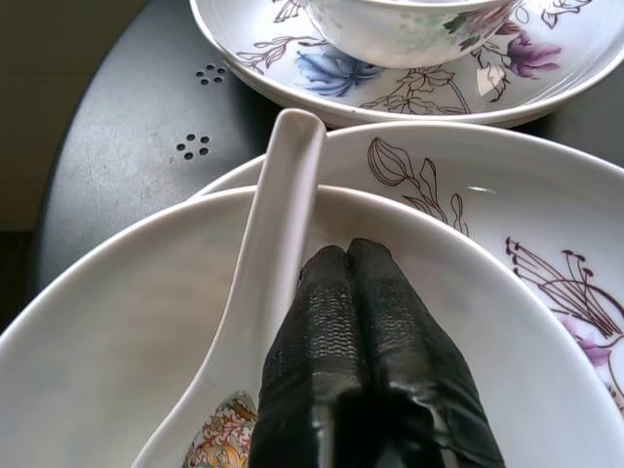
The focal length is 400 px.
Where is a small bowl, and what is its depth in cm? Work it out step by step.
Location: (384, 33)
Opposite edges: (321, 34), (493, 34)
Span in pixels = 493 - 321 = 172 px
Actual span ≈ 7.6 cm
Depth = focal length · actual span / span in pixels = 400 · 7.6 / 172 = 17.7 cm
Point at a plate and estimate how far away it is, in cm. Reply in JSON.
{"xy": [556, 48], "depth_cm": 19.1}
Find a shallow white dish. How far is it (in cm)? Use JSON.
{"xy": [100, 356], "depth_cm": 10.5}
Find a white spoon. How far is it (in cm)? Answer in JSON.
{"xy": [263, 288], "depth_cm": 10.3}
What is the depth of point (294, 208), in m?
0.107
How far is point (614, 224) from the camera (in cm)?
12.9
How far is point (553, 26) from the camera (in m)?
0.197
